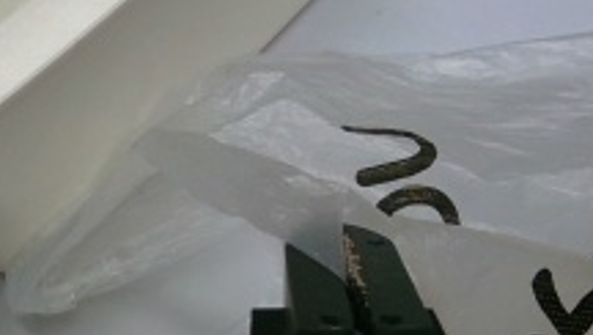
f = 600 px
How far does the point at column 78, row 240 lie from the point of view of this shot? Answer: roughly 27.3 cm
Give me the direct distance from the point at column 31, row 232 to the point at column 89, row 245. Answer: roughly 2.7 cm
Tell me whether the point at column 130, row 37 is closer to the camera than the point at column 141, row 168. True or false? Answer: true
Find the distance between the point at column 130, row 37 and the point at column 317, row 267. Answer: roughly 17.6 cm
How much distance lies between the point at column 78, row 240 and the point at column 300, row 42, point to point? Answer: roughly 15.9 cm
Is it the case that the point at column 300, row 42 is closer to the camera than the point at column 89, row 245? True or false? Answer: false
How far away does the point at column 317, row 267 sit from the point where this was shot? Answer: roughly 9.9 cm
